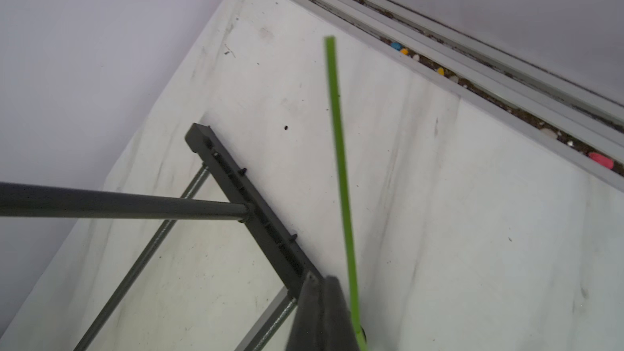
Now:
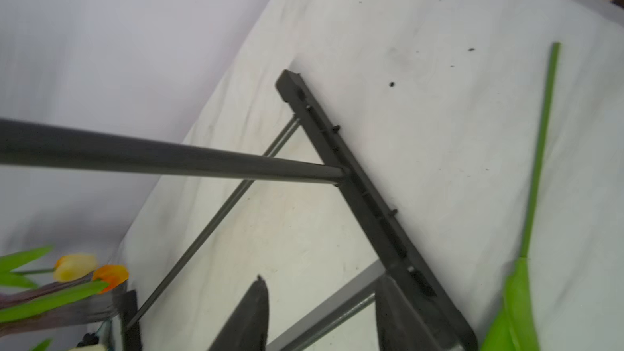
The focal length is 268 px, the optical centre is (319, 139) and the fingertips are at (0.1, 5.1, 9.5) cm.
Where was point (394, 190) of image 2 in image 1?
[293, 217]
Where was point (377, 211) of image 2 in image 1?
[278, 238]
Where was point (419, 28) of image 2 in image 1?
[302, 82]
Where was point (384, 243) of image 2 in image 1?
[285, 266]
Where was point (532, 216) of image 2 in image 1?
[389, 216]
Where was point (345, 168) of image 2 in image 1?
[249, 204]
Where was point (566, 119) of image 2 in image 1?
[400, 140]
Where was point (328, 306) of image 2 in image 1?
[242, 347]
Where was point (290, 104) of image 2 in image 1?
[199, 153]
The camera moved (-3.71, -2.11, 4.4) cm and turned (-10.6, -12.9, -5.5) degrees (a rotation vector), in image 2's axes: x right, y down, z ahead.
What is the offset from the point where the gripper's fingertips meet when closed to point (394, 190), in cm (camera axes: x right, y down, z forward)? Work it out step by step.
Match in image 1: (293, 217)
Lens distortion: small
Without the rotation = (293, 217) rotated by (10.6, 12.9, 5.5) degrees = (349, 165)
Parallax in x = 349 - 394 = -45 px
Pixels from centre = 349 - 319 = 30 px
Depth = (focal length · move right - pixels from centre · move ahead) / parallax = (268 · (-3.71) - 30 · 4.4) / (-45) = (-994.28 - 132) / (-45) = -1126.28 / (-45) = 25.0 cm
Right of the camera ≈ 7.0 cm
Down from the camera ≈ 4.5 cm
From the fingertips = (right, down, depth) - fingertips = (7.0, 4.5, 25.0) - (0.1, 5.1, 9.5) = (6.9, -0.6, 15.5) cm
Would the fingertips close on that exact spot? no
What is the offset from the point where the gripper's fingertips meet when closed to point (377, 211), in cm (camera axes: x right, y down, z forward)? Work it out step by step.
Match in image 1: (278, 238)
Lens distortion: small
Without the rotation = (278, 238) rotated by (10.6, 12.9, 5.5) degrees = (333, 183)
Parallax in x = 333 - 377 = -44 px
Pixels from centre = 333 - 319 = 14 px
Depth = (focal length · move right - pixels from centre · move ahead) / parallax = (268 · (-3.71) - 14 · 4.4) / (-44) = (-994.28 - 61.6) / (-44) = -1055.88 / (-44) = 24.0 cm
Right of the camera ≈ 5.3 cm
Down from the camera ≈ 6.0 cm
From the fingertips = (right, down, depth) - fingertips = (5.3, 6.0, 24.0) - (0.1, 5.1, 9.5) = (5.2, 0.9, 14.5) cm
Would the fingertips close on that exact spot? no
